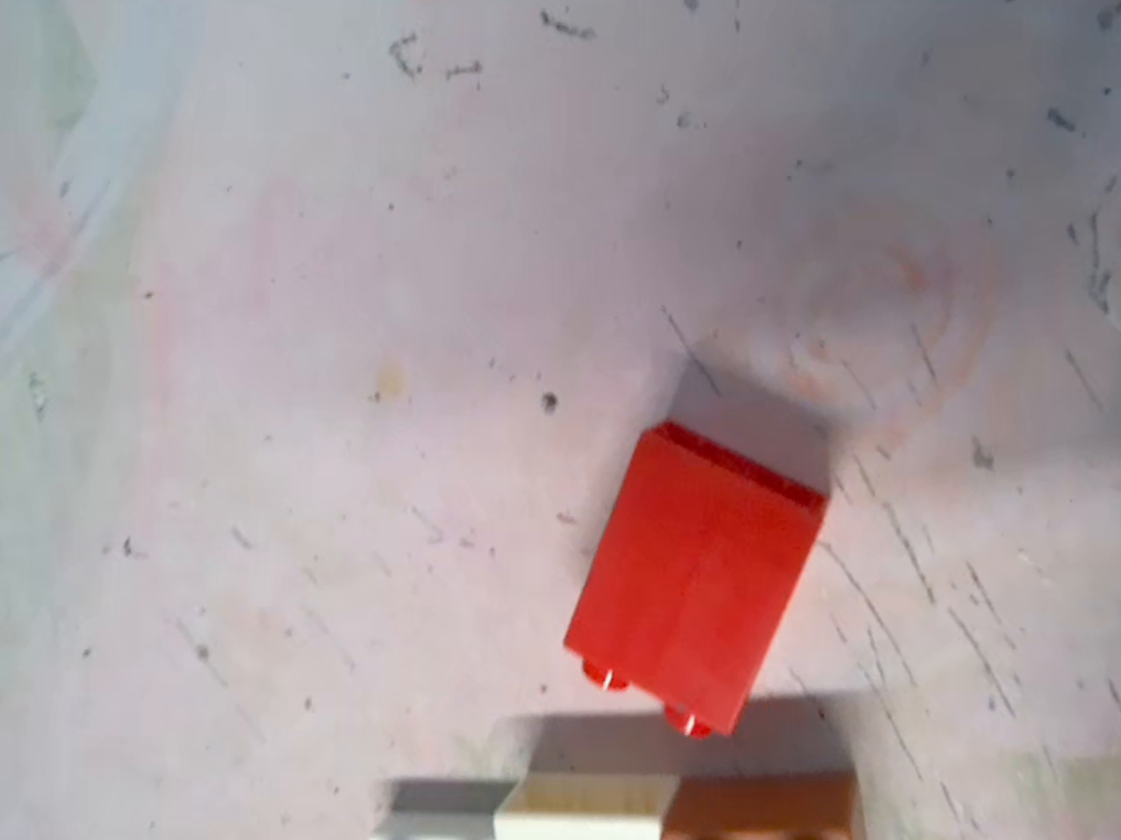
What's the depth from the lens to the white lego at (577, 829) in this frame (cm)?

About 16.0 centimeters.

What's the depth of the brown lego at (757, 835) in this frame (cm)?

About 14.7 centimeters.

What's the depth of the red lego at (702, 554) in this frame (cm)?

About 14.6 centimeters.

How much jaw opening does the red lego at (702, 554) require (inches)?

About 1.2 inches.

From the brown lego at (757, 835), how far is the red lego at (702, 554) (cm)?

About 4.3 centimeters.

